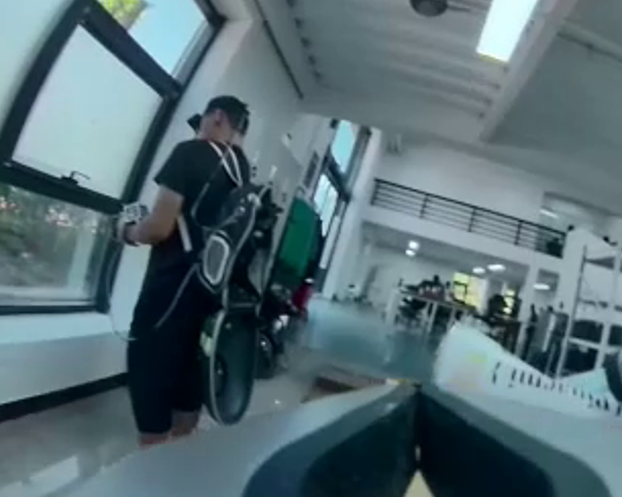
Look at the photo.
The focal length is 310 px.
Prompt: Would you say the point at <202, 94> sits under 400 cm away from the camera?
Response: yes

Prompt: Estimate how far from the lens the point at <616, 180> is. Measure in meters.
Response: about 1.996 m

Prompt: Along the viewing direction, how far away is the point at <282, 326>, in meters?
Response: about 3.172 m

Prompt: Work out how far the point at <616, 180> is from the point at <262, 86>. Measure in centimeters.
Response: about 343.2 cm

